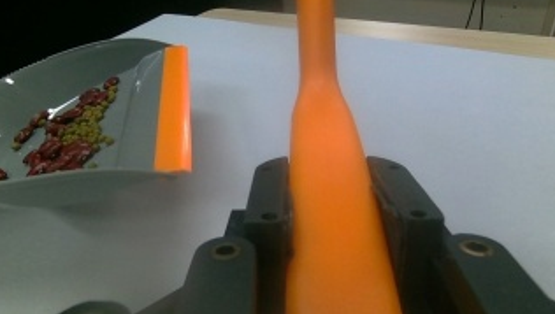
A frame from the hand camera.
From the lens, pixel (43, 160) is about 23 cm away.
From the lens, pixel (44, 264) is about 22 cm away.
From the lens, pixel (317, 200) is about 9 cm away.
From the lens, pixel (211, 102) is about 35 cm away.
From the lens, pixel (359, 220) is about 9 cm away.
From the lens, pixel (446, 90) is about 30 cm away.
